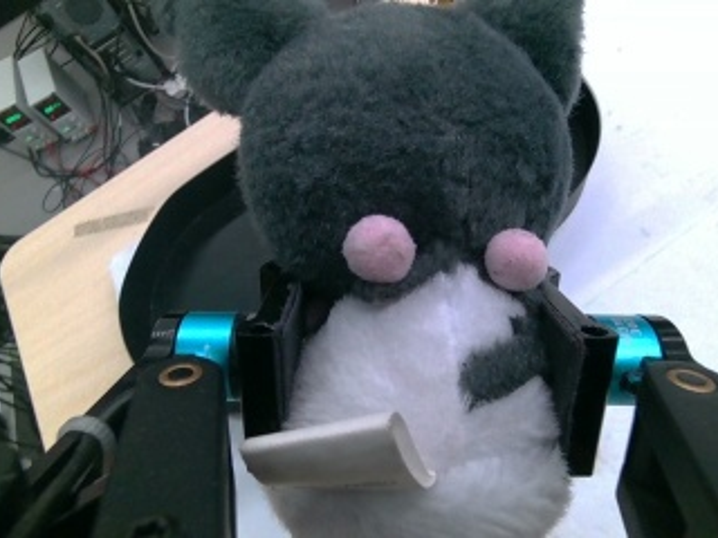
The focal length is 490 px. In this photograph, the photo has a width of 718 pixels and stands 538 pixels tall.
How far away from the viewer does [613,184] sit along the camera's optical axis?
0.901 ft

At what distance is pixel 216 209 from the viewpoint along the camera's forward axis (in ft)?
1.043

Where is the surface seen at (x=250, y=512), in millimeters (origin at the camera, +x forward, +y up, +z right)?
(246, -124, -55)

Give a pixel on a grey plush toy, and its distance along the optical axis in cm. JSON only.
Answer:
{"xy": [409, 144], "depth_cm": 7.6}

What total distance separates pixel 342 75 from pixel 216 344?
0.049 metres

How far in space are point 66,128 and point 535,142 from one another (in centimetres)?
148.0

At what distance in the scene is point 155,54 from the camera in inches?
50.30

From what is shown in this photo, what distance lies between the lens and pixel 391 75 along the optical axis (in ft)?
0.253

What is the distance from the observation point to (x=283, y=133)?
3.08 inches

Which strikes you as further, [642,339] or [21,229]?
[21,229]

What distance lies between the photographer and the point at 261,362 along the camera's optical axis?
7.8 cm

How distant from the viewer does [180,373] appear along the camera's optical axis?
71mm

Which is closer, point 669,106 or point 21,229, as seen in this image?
point 669,106

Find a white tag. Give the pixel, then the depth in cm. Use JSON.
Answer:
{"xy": [342, 456], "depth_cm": 6.5}

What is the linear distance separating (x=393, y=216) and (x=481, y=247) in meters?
0.016

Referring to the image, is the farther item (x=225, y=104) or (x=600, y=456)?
(x=600, y=456)

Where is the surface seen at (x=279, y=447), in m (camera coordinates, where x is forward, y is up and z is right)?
(0.068, -0.025, -0.011)

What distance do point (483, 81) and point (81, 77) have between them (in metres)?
1.566

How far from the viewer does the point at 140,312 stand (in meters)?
0.289
